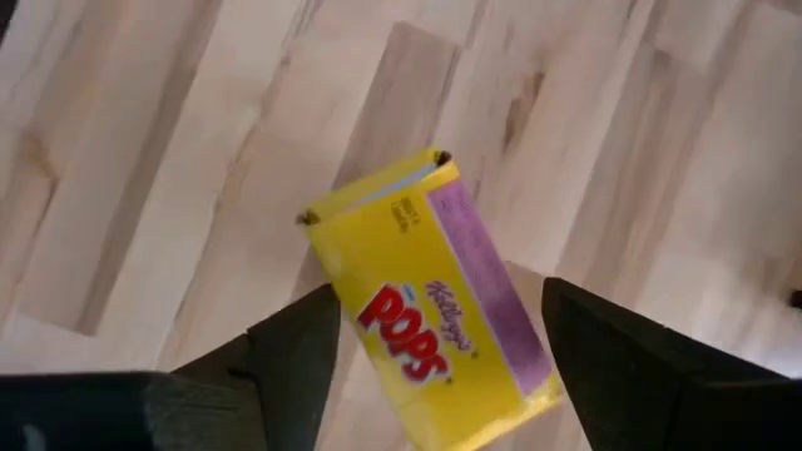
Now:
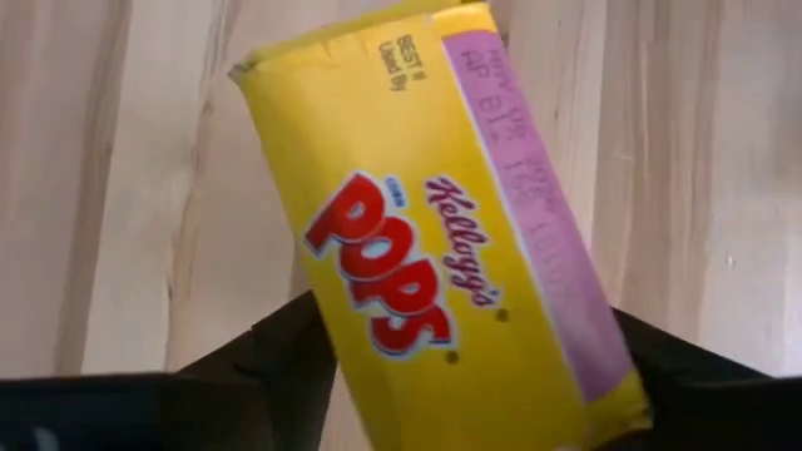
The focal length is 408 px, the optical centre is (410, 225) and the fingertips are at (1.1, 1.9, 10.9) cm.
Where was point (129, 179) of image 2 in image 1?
[204, 103]
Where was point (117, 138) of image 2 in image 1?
[201, 66]
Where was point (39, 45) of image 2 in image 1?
out of view
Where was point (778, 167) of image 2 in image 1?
[713, 240]
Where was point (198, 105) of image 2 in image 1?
[277, 60]
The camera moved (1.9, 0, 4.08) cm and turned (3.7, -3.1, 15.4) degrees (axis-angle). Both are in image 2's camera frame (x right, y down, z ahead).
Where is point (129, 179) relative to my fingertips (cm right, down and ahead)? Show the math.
Match in image 1: (204, 103)
Lens distortion: small
With the camera's turn undone = (204, 103) rotated by (-3.7, 3.1, -15.4) degrees = (213, 187)
Shift in x = 213 - 129 = 84 px
Pixels from centre = 213 - 410 = -197 px
Depth = (focal length · move right - pixels from centre · move ahead) / shift = (408 · 1.9 - (-197) · 4.08) / 84 = (775.2 - (-803.76)) / 84 = 1578.96 / 84 = 18.8 cm
Right of the camera ≈ -13.1 cm
Down from the camera ≈ -2.1 cm
From the fingertips = (right, down, depth) - fingertips = (-13.1, -2.1, 18.8) - (1.1, 1.9, 10.9) = (-14.2, -4.0, 7.9) cm
Between the fingers? no
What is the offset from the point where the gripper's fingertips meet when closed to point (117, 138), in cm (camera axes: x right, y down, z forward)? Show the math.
Match in image 1: (201, 66)
Lens distortion: small
With the camera's turn undone = (201, 66) rotated by (-3.7, 3.1, -15.4) degrees = (202, 154)
Shift in x = 202 - 117 = 85 px
Pixels from centre = 202 - 410 = -208 px
Depth = (focal length · move right - pixels from centre · move ahead) / shift = (408 · 1.9 - (-208) · 4.08) / 85 = (775.2 - (-848.64)) / 85 = 1623.84 / 85 = 19.1 cm
Right of the camera ≈ -13.9 cm
Down from the camera ≈ -4.1 cm
From the fingertips = (right, down, depth) - fingertips = (-13.9, -4.1, 19.1) - (1.1, 1.9, 10.9) = (-15.0, -6.0, 8.2) cm
Between the fingers? no
